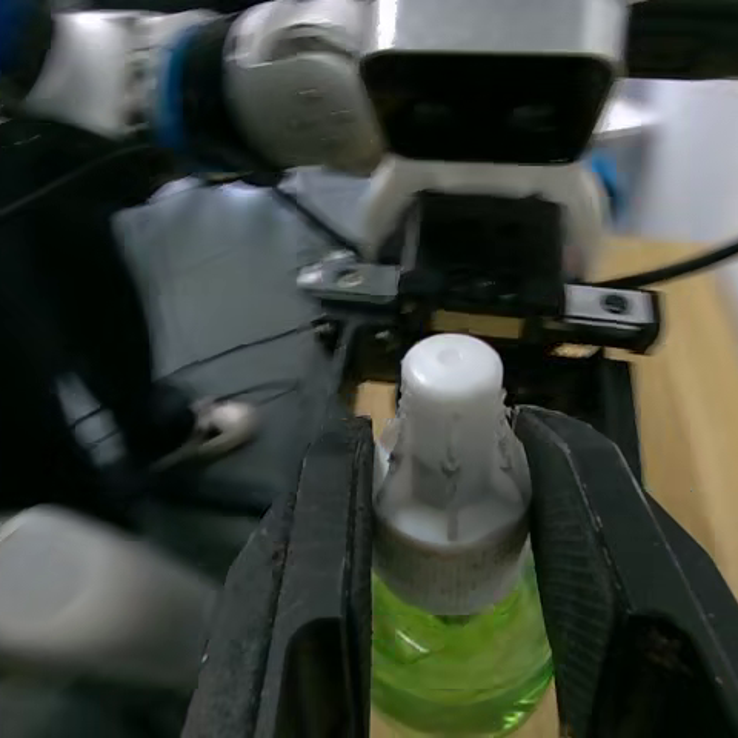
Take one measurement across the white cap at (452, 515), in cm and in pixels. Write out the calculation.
Real span ≈ 4.3 cm
Endpoints: (450, 614), (456, 336)
Span in the image = √((456 - 450)² + (614 - 336)²) = 278 px
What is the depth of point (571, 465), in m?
0.076
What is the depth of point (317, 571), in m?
0.064
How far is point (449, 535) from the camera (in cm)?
8.2
